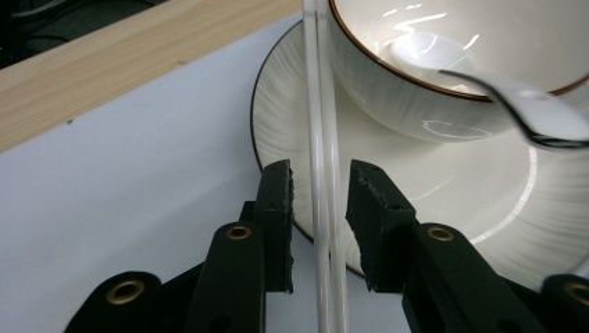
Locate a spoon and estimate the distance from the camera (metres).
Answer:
(514, 104), 0.088 metres

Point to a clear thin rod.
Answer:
(320, 139)

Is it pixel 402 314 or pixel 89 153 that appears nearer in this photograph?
pixel 402 314

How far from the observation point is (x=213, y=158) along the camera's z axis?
0.178 meters

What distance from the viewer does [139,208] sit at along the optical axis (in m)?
0.165

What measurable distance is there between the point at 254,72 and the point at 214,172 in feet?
0.249

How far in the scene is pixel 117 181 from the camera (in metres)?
0.172

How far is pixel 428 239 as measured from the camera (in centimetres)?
6.8

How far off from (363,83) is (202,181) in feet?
0.337

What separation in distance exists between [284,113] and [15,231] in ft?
0.520

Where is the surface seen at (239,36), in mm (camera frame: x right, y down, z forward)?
(-45, -107, 247)

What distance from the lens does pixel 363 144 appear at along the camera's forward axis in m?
0.174

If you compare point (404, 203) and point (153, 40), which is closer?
point (404, 203)

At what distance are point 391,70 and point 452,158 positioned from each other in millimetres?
87

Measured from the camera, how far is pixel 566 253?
128 millimetres

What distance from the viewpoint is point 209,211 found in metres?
0.165

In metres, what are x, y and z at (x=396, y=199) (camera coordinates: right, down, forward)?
(0.027, 0.009, 0.079)

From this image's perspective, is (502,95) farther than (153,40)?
No

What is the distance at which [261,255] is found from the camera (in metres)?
0.063
